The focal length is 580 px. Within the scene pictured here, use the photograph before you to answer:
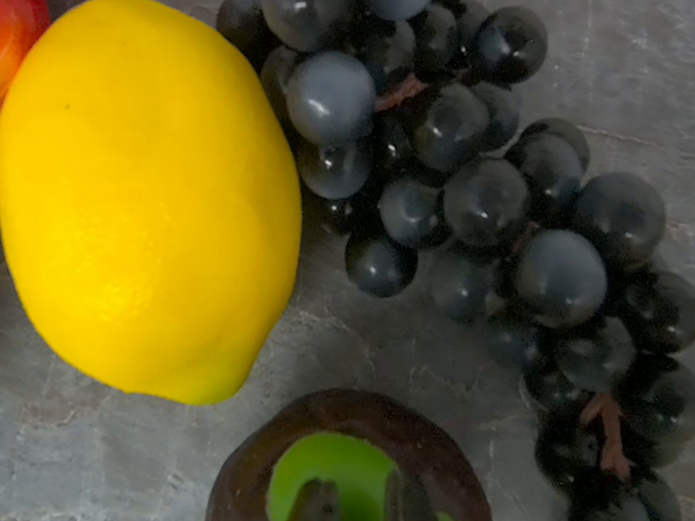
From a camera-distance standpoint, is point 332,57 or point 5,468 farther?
point 5,468

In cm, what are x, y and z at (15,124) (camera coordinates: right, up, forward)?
(-6.8, 2.7, 11.6)

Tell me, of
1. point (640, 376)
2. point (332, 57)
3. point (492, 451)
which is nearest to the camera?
point (332, 57)

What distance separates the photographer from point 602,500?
137mm

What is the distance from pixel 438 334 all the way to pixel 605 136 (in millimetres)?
75

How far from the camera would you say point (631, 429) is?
0.15 meters

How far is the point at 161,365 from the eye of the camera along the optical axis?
12.5cm

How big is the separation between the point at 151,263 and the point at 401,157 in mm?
57

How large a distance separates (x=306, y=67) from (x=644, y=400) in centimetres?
10.3

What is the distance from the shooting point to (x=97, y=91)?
113 mm

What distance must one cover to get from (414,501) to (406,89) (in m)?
0.08

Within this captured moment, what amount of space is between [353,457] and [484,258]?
45 millimetres

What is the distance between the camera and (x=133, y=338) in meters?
0.12

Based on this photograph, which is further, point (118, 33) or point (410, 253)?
point (410, 253)

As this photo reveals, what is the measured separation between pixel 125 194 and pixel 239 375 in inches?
1.79

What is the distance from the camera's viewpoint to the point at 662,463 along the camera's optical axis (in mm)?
149

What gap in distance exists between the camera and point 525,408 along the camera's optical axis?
0.541 ft

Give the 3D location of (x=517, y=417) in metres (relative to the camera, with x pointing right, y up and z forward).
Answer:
(0.047, -0.039, 0.165)

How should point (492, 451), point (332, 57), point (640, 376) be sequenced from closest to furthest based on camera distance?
point (332, 57)
point (640, 376)
point (492, 451)

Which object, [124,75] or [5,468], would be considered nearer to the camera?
[124,75]

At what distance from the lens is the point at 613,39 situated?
0.17 metres

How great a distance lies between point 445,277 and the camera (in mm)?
126

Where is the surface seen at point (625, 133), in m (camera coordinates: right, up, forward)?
(0.084, 0.036, 0.169)
